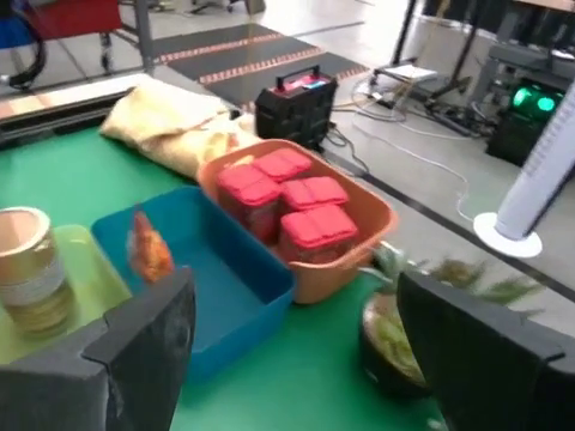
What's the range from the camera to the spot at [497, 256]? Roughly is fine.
176 cm
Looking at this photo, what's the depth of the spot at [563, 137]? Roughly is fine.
150 cm
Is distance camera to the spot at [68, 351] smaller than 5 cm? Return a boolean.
false
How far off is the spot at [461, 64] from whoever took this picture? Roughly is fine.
299 cm
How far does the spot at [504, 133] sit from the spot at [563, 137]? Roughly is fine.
99 cm
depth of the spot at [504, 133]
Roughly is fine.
243 cm
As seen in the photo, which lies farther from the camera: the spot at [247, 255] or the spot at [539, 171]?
the spot at [539, 171]
